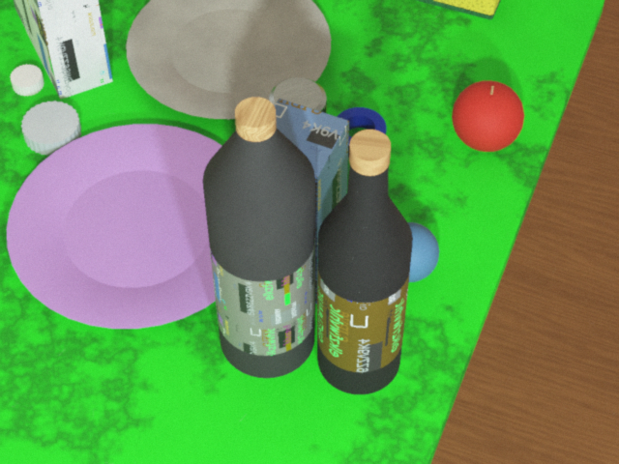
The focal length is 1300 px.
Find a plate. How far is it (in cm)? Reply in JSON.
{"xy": [117, 227], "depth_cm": 127.5}
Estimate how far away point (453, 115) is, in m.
1.316
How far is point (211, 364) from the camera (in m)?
1.187
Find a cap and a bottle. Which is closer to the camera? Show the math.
Cap: pixel (27, 79), depth ≈ 138.1 cm
Bottle: pixel (262, 245), depth ≈ 101.4 cm
Depths: 101.4 < 138.1
Closer to the camera: bottle
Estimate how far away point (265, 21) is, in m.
1.445
